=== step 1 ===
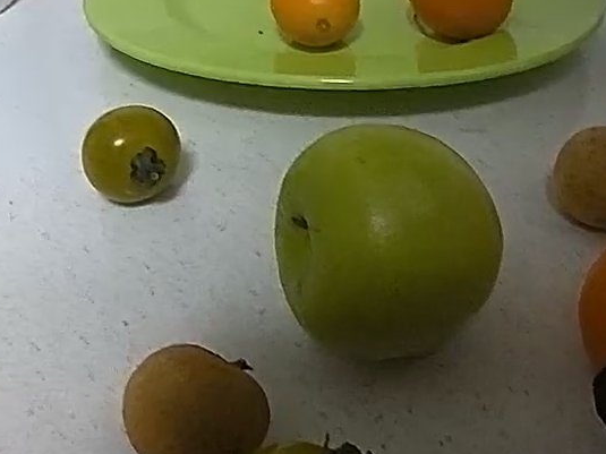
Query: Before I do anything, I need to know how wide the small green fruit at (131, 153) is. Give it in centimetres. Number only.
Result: 2.8
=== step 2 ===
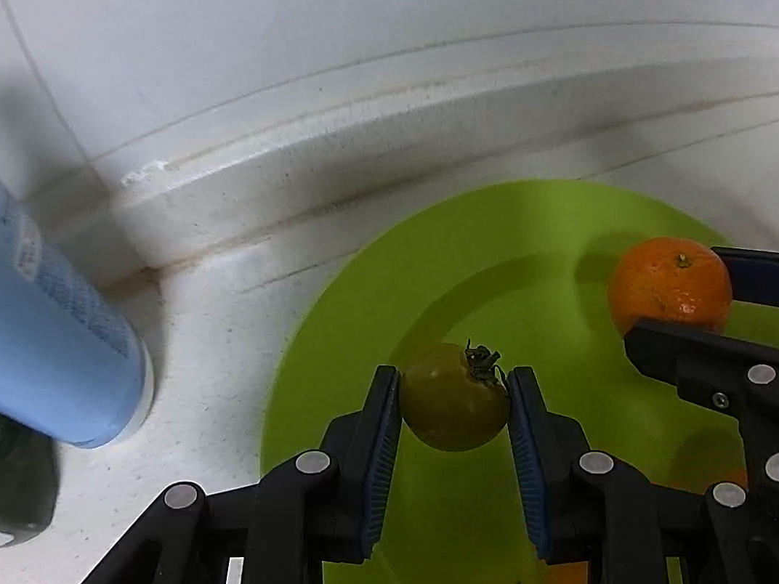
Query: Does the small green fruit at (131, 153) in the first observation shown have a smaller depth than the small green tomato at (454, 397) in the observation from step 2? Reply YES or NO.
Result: NO
